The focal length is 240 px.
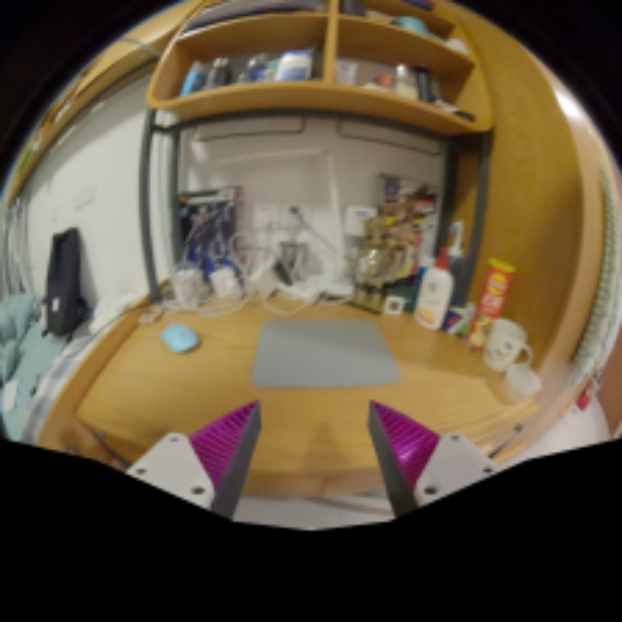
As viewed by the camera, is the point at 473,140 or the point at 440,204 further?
the point at 440,204

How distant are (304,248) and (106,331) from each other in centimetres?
57.1

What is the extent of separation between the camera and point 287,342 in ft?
1.605

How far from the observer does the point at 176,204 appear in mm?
595

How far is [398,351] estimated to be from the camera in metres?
0.476

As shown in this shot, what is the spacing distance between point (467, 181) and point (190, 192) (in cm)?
82.0

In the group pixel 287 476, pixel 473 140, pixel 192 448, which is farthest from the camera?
pixel 473 140

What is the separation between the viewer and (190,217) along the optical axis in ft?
2.033

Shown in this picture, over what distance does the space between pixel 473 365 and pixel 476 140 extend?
59.7 cm

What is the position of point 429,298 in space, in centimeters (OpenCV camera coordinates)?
(27.9, -2.8, 53.1)

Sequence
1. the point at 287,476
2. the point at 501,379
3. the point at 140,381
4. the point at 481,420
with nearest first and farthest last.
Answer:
1. the point at 287,476
2. the point at 481,420
3. the point at 140,381
4. the point at 501,379

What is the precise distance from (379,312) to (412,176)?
458 mm

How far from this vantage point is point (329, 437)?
297 mm

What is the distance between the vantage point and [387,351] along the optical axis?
47.3 cm

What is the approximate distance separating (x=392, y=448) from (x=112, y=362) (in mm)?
550

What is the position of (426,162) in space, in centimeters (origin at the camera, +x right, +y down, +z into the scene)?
(37.2, -48.0, 61.4)

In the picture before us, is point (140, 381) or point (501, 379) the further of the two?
point (501, 379)

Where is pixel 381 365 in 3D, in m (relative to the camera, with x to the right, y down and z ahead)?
(0.132, 0.103, 0.435)

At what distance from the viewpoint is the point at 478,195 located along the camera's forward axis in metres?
0.472

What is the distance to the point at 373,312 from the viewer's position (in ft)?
2.037

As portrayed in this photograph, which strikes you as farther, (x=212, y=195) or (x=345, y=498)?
(x=345, y=498)

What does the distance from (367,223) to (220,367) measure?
0.516 meters

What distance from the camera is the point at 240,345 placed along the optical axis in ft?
1.555
